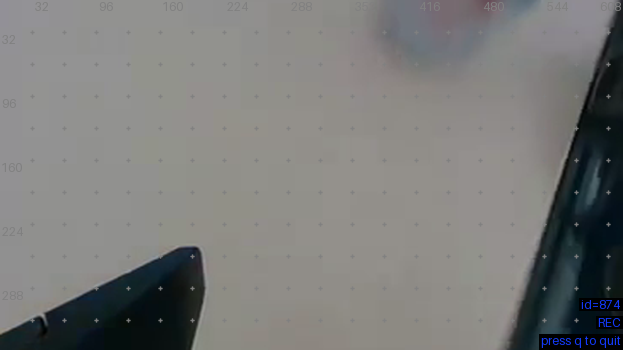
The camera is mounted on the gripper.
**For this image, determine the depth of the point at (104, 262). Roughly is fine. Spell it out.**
thirty-three centimetres

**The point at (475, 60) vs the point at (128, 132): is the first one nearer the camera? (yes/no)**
no

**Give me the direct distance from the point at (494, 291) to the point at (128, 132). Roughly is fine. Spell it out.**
twenty-eight centimetres

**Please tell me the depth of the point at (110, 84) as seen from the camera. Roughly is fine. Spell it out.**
thirty-five centimetres

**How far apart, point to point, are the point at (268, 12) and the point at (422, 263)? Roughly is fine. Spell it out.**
twenty centimetres

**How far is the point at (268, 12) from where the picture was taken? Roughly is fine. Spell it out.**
thirty-eight centimetres

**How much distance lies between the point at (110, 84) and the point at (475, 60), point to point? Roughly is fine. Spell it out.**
twenty-six centimetres

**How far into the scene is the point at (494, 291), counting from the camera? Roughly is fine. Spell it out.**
forty centimetres

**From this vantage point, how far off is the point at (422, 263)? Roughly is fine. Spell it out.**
thirty-nine centimetres

